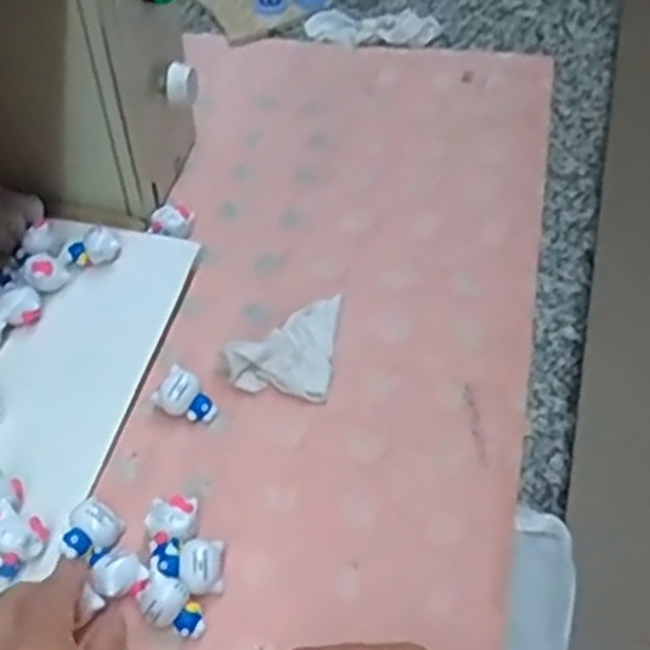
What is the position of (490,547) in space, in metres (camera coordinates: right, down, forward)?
(0.082, 0.111, 0.440)

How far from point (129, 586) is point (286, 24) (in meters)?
0.54

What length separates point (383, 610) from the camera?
0.41 metres

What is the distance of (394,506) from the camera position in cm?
45.5

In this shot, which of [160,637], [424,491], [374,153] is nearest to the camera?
[160,637]

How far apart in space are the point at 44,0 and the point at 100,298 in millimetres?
199

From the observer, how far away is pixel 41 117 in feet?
2.05

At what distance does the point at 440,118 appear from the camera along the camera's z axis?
2.260 ft

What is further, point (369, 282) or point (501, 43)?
point (501, 43)

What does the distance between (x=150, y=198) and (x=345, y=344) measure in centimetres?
17.9

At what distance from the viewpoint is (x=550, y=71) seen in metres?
0.74

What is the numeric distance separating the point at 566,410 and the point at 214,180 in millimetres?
299

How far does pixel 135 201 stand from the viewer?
0.59 metres

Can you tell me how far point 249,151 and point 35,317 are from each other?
216 mm

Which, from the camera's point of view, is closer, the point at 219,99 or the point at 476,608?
the point at 476,608

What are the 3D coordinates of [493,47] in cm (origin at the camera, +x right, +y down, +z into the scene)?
(13.7, -22.4, 76.6)

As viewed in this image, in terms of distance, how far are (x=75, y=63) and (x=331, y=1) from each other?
0.35m

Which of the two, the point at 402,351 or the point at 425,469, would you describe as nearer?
the point at 425,469

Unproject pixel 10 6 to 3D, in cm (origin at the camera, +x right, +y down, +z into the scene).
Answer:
(-20.3, -20.3, 58.6)

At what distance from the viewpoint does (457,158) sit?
654mm

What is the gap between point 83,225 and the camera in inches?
23.08

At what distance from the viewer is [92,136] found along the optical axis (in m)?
0.56

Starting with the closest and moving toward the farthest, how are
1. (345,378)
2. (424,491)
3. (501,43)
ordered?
(424,491)
(345,378)
(501,43)
